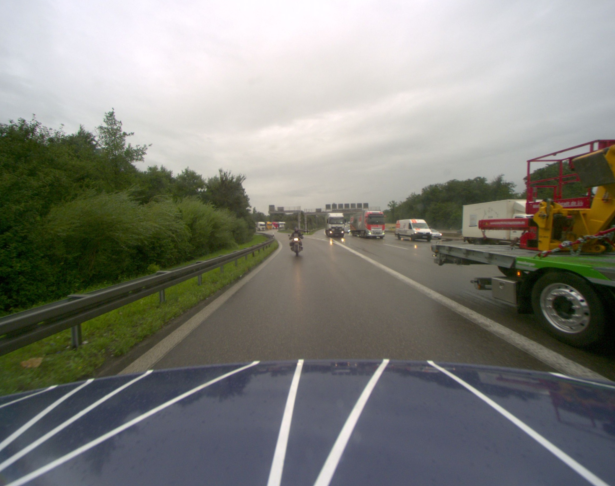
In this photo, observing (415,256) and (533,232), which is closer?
(533,232)

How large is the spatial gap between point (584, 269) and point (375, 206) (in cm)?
7553

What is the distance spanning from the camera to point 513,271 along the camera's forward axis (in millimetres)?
3921

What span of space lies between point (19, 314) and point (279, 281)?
6.91 meters

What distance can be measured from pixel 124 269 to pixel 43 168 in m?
5.31

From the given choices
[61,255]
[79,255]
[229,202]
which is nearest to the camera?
[61,255]

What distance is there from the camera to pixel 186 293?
259 inches

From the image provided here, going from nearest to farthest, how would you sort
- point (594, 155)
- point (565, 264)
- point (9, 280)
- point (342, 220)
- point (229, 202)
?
point (565, 264), point (594, 155), point (9, 280), point (229, 202), point (342, 220)

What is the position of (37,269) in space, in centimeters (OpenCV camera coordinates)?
(-776, 77, 708)

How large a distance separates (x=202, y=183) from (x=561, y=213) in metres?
33.3

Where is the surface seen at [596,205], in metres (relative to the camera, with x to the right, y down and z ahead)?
(3.45, -0.45, 3.08)

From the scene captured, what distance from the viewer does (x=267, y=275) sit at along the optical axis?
383 inches

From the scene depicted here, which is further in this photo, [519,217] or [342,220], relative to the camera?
[342,220]

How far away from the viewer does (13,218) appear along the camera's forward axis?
662cm

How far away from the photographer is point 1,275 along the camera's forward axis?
609 cm

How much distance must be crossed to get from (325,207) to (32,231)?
71884 millimetres

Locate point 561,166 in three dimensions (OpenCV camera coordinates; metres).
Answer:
(5.44, -1.63, 5.48)

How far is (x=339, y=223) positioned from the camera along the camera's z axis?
131 feet

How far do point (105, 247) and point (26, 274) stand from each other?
267 cm

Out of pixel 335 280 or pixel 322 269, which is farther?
pixel 322 269

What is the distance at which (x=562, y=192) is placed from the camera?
3.34 m

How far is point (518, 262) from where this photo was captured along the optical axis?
13.9ft

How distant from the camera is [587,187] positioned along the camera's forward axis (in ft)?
10.1
